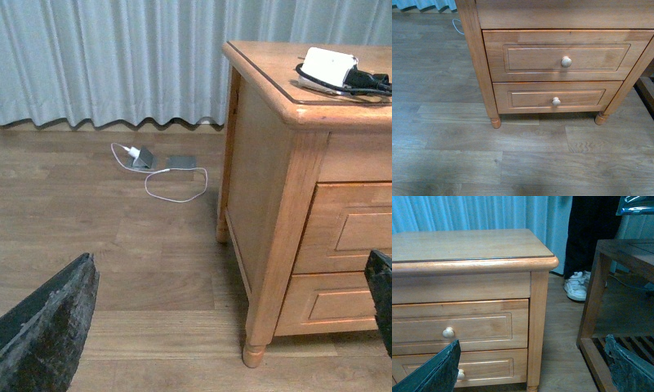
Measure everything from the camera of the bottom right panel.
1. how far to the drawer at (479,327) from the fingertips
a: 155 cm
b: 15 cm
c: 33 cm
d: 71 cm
c
